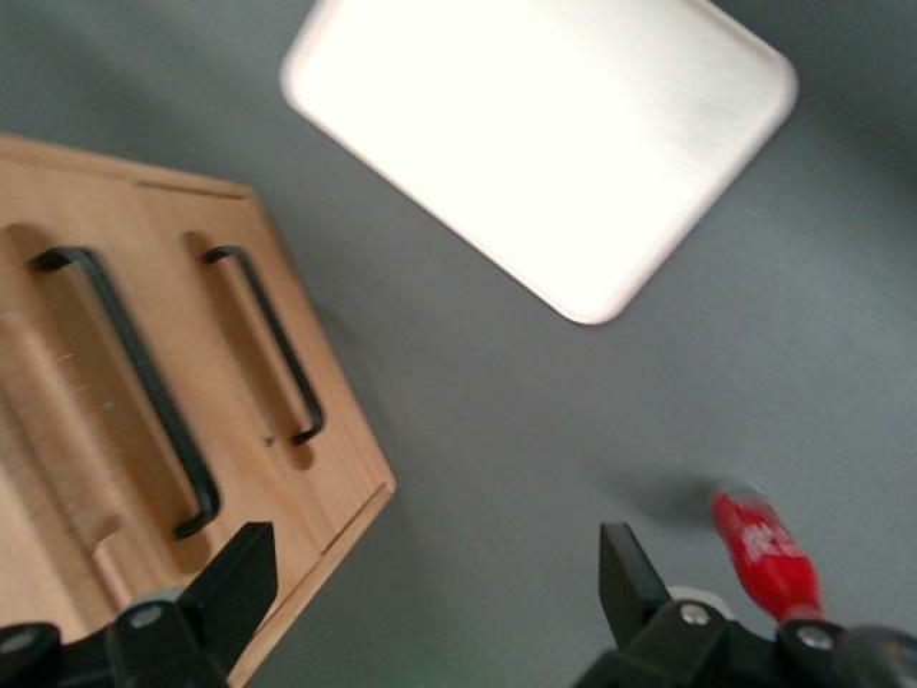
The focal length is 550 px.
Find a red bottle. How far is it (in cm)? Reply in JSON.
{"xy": [778, 576], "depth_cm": 38.7}
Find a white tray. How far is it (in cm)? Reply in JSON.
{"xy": [568, 132], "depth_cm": 48.6}
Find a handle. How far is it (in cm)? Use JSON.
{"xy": [59, 257], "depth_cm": 29.0}
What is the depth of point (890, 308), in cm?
45.9
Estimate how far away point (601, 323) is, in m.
0.510
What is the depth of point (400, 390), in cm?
56.4
